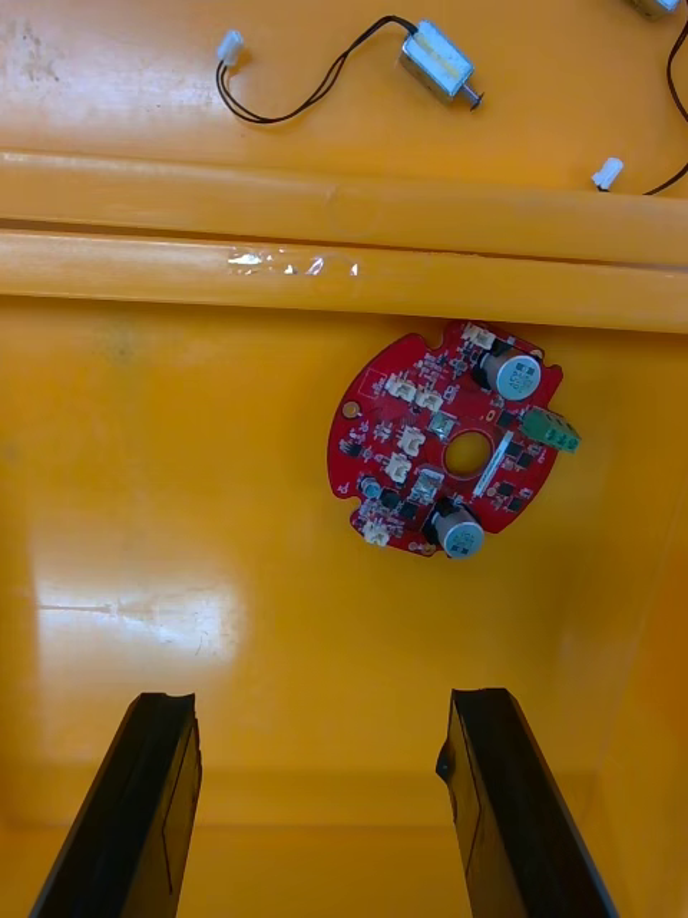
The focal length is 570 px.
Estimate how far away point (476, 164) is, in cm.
18.5
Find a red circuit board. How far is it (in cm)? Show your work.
Position in the image: (364, 435)
Opposite edges: (398, 547), (492, 327)
Size in the image = sqrt((492 - 398)^2 + (547 - 327)^2) = 239 px
Physical size ≈ 9.0 cm
Depth = focal length * physical size / size in the image = 570 * 9.0 / 239 = 21.5 cm
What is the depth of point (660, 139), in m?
0.183
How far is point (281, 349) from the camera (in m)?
0.204
